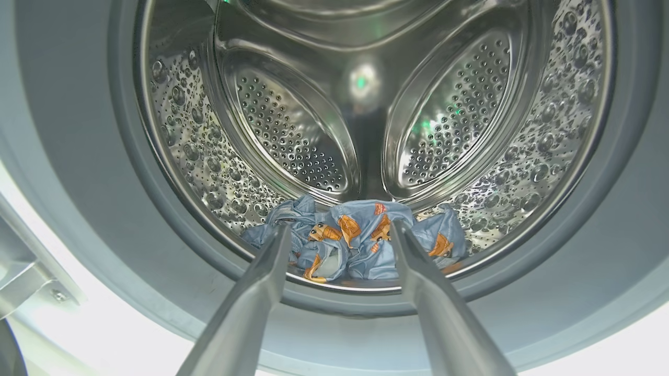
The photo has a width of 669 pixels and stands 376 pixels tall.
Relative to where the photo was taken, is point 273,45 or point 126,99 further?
point 273,45

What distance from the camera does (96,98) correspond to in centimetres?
12.0

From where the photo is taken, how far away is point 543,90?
0.33m

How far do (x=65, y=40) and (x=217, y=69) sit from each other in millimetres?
350

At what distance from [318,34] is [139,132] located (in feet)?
1.01

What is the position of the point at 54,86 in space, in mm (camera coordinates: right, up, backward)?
(-115, 47, -98)

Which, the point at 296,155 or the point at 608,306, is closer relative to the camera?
the point at 608,306

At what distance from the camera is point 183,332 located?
0.18 metres

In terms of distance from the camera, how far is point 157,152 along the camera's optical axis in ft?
0.60

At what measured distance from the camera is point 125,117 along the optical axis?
14.4cm

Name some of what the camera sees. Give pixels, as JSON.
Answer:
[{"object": "light-blue clothes", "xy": [366, 235]}]

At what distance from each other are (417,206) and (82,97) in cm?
46.1

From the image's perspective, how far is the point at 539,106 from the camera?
340mm

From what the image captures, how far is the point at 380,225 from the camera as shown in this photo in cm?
34.2

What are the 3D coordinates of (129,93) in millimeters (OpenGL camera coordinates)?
(-119, 62, -144)

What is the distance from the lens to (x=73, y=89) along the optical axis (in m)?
0.11

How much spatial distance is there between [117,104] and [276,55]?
0.32 metres
